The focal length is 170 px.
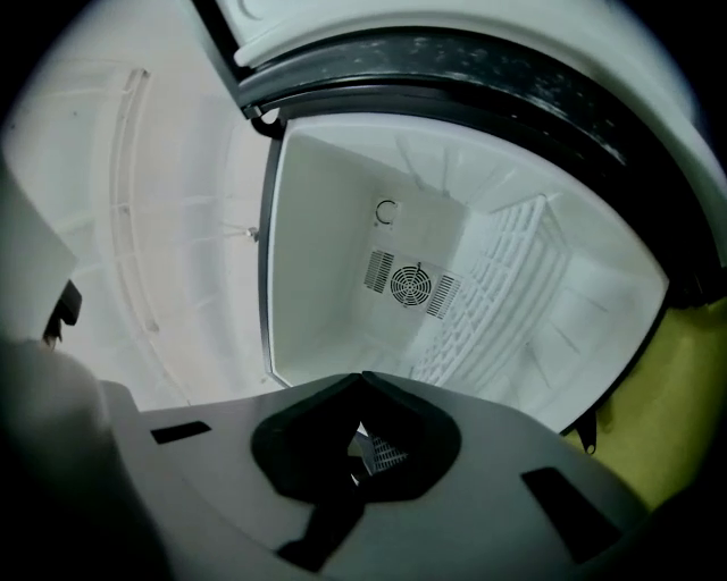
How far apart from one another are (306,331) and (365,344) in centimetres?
15.8

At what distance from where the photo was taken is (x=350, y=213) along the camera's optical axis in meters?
0.275

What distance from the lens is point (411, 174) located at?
0.185 m

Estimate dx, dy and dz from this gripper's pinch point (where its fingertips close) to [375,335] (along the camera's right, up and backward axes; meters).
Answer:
(0.042, -0.064, -0.308)

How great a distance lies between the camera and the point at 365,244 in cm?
35.3

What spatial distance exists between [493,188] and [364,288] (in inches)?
11.85

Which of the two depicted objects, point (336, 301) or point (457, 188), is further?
point (336, 301)

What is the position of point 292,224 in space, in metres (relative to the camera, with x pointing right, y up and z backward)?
(-0.081, 0.075, -0.186)

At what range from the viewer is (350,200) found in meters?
0.258

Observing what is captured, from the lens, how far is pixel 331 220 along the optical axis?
241 mm

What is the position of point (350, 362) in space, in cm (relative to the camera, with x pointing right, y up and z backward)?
(-2.3, -15.7, -34.4)

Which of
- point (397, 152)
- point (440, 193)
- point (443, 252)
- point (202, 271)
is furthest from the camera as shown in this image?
point (202, 271)

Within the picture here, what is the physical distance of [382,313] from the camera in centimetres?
38.6

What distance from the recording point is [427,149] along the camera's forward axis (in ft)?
0.369

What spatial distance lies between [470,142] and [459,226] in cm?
20.8

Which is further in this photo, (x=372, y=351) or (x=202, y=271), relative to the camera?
(x=202, y=271)

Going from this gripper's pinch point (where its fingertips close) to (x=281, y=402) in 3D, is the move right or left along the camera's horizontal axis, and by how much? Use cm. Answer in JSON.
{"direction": "left", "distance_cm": 2.7}

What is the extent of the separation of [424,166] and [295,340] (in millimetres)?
313

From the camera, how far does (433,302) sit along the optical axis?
327mm

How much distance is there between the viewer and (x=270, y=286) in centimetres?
19.9

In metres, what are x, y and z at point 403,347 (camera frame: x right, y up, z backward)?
(0.102, -0.143, -0.391)

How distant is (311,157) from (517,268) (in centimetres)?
23.2

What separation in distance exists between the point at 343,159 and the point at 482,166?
154 mm

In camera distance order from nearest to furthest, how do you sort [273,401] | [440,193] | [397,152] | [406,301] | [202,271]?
[273,401]
[397,152]
[440,193]
[406,301]
[202,271]

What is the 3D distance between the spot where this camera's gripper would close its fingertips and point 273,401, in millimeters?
55

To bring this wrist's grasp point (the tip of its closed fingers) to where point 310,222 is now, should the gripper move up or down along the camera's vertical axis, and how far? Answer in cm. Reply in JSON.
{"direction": "up", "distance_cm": 13.8}
